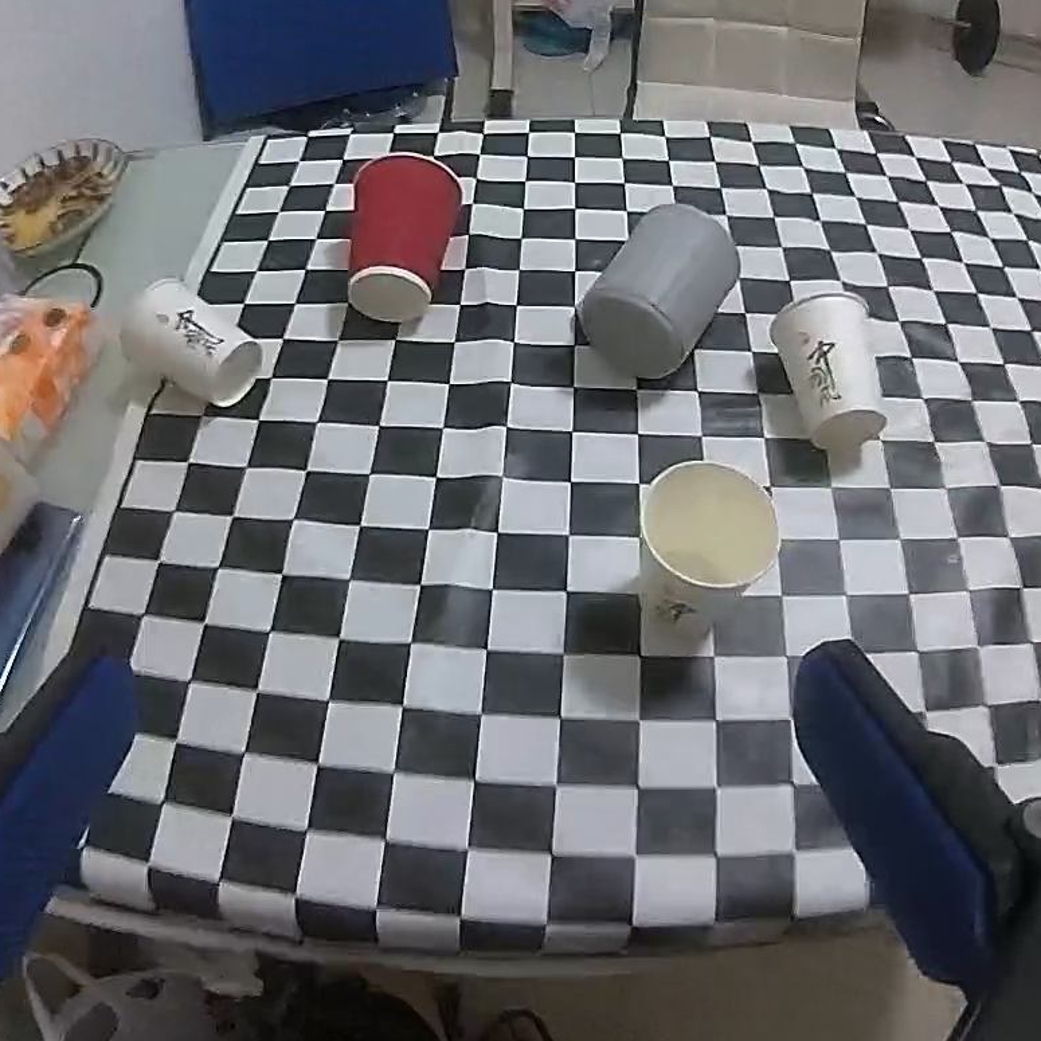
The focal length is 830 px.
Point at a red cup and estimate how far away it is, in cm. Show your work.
Location: (396, 255)
Opposite edges: (350, 235), (449, 241)
Apparent size = √((449 - 350)² + (241 - 235)²) = 99 px
Real size ≈ 7.4 cm
Distance from the camera = focal length · real size / apparent size = 830 · 7.4 / 99 = 62.0 cm
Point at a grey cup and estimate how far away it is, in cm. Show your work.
Location: (656, 309)
Opposite edges: (614, 257), (709, 326)
Apparent size = √((709 - 614)² + (326 - 257)²) = 117 px
Real size ≈ 7.9 cm
Distance from the camera = focal length · real size / apparent size = 830 · 7.9 / 117 = 56.0 cm
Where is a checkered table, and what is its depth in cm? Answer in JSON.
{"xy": [403, 705], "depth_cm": 44.6}
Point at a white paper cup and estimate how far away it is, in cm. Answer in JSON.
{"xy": [703, 558], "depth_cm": 40.1}
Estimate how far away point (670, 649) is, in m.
0.45
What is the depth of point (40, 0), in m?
0.82
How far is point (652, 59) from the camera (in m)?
1.32
